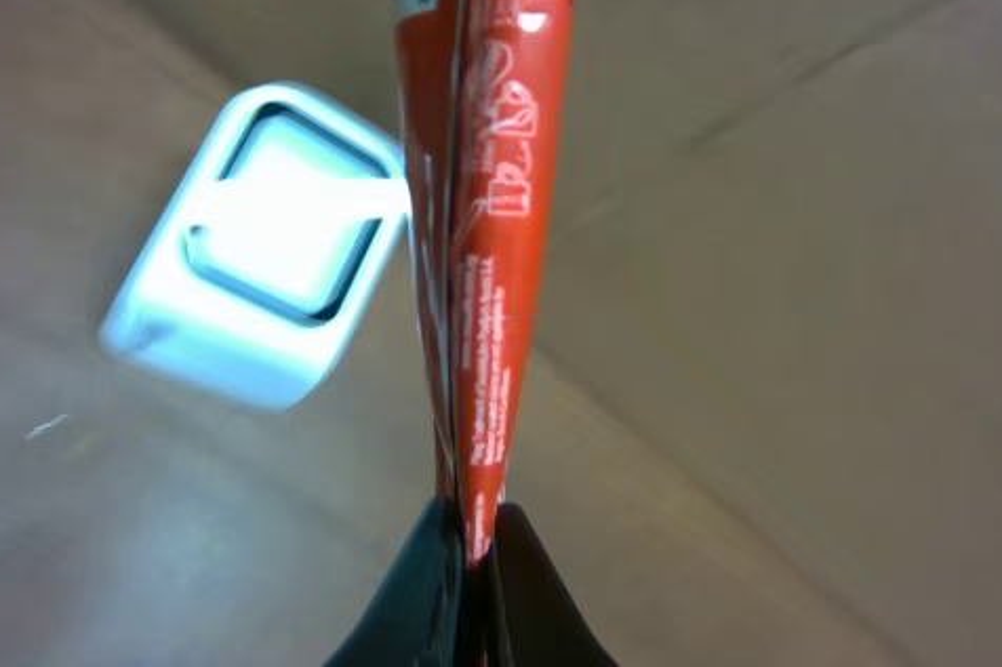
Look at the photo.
Question: Work out how far the thin red snack packet at (485, 184) is from the camera's viewpoint. Answer in metres.
Answer: 0.080

Question: How wide is the white barcode scanner at (262, 245) from the gripper's point of view (metres)?
Answer: 0.092

Question: From the image, estimate how long the white barcode scanner at (262, 245) really is. Answer in metres.
Answer: 0.146

Question: I'd like to know the distance between the thin red snack packet at (485, 184) and the white barcode scanner at (262, 245). Answer in metres.
Answer: 0.228

